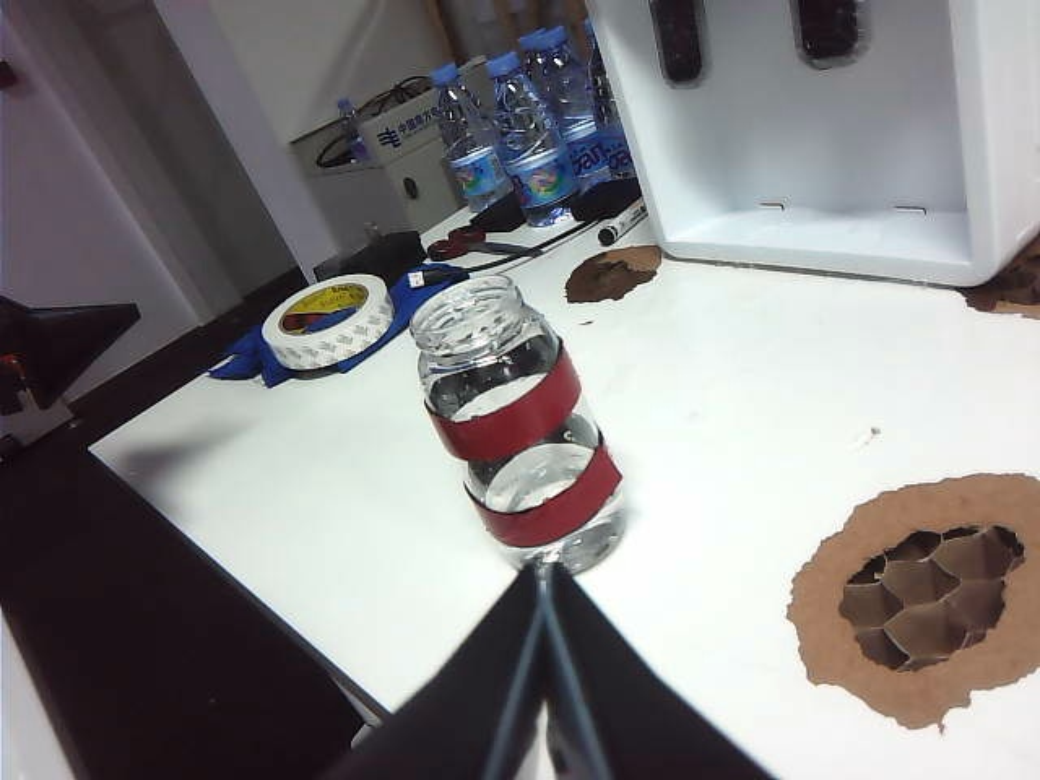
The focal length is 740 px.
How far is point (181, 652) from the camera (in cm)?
178.0
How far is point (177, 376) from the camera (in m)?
3.627
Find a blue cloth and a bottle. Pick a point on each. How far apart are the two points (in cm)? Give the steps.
Blue cloth: at (251, 356), depth ≈ 71.8 cm
Bottle: at (532, 150), depth ≈ 74.1 cm
Gap across the image ≈ 34.3 cm
Depth gap = 74.1 − 71.8 = 2.3 cm
Total distance = √(gap across the image² + depth gap²) = √(34.3² + 2.3²) = 34.4 cm
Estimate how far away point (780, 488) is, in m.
0.323
